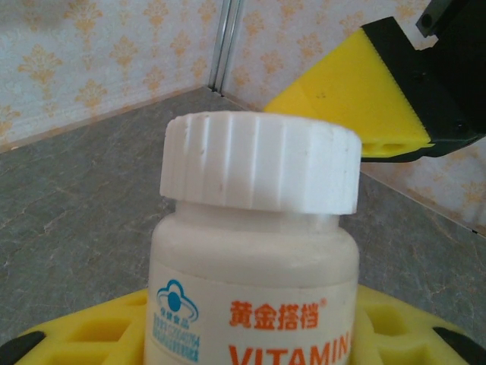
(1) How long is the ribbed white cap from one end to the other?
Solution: In real life, the ribbed white cap is about 1.6 inches long.
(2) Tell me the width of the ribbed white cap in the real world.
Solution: The span of the ribbed white cap from edge to edge is 0.7 inches.
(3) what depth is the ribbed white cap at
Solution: From the viewpoint of this photo, the ribbed white cap is 2.1 inches away.
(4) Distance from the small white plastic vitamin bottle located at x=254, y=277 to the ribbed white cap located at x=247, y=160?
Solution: Straight-line distance, the ribbed white cap located at x=247, y=160 to the small white plastic vitamin bottle located at x=254, y=277: 0.8 inches.
